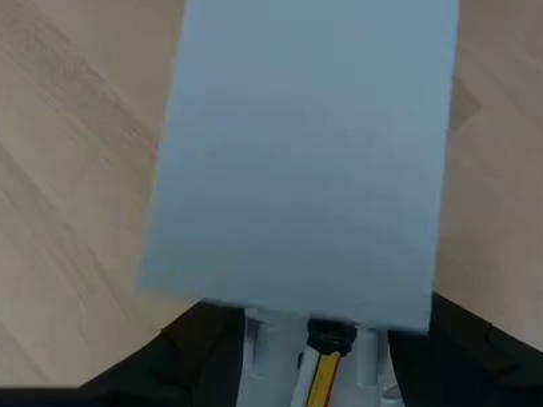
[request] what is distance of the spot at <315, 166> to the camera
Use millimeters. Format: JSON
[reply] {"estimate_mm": 69}
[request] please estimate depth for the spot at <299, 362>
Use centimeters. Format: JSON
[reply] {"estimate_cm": 12.9}
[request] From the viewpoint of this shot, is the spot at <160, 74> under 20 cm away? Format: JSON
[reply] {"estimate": true}
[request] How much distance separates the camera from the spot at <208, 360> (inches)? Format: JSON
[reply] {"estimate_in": 2.5}
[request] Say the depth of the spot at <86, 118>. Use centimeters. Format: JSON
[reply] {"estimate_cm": 14.9}
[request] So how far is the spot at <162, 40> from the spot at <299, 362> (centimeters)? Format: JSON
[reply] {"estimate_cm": 11.3}
